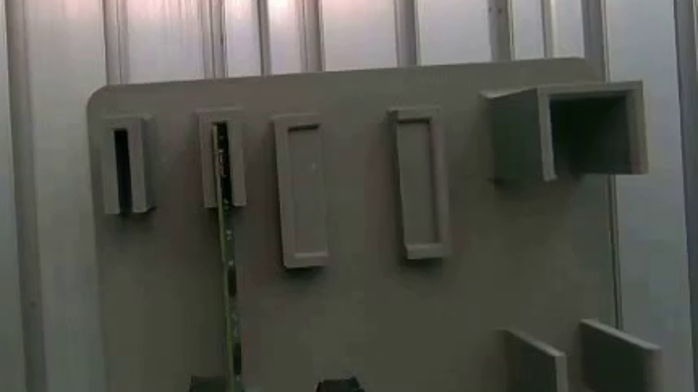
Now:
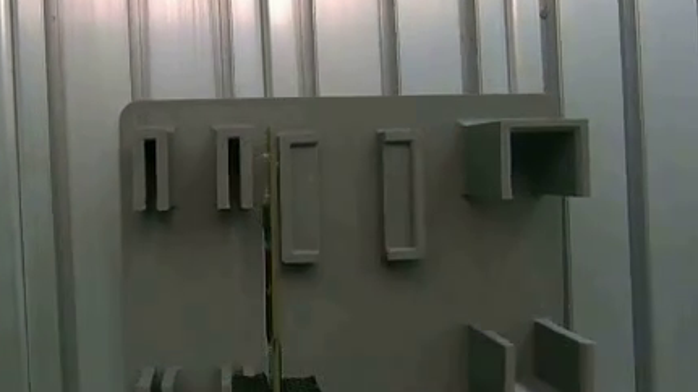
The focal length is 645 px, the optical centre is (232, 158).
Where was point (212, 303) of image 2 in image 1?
[202, 318]
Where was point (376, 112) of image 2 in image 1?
[387, 87]
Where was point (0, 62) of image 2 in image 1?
out of view
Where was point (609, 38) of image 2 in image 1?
[661, 5]
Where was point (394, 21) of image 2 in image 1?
out of view
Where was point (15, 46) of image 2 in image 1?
out of view
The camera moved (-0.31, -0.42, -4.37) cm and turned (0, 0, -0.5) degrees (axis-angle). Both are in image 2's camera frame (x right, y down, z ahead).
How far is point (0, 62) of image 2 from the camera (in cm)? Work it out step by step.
Match in image 1: out of view, so can't triangulate
Depth ≈ 30.5 cm
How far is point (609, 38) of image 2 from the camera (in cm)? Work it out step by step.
Match in image 1: (661, 5)
Lens distortion: too large to triangulate
Depth ≈ 31.2 cm
